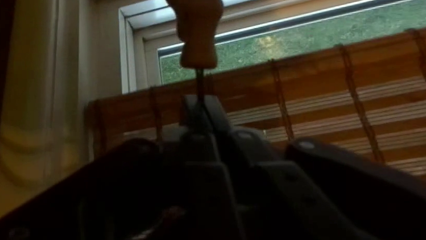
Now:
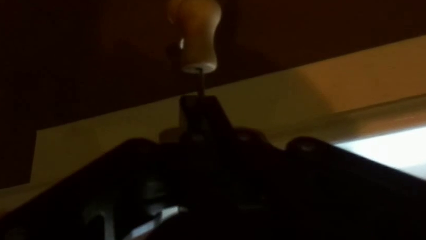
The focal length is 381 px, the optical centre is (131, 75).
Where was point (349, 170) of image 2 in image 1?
on the gripper
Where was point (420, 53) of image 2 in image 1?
out of view
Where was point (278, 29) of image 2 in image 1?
out of view
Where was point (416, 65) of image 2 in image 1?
out of view
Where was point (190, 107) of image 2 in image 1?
on the gripper
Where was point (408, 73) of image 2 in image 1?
out of view
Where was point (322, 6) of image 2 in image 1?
out of view
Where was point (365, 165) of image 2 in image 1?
on the gripper
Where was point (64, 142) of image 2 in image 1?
out of view
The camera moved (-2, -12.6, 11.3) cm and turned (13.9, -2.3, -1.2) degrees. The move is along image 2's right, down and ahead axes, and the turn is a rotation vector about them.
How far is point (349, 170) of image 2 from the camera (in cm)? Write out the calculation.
In image 1: it moves with the camera, so can't triangulate
Estimated depth ~ 10.8 cm
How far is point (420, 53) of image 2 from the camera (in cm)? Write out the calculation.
In image 1: out of view, so can't triangulate
Estimated depth ~ 28.2 cm
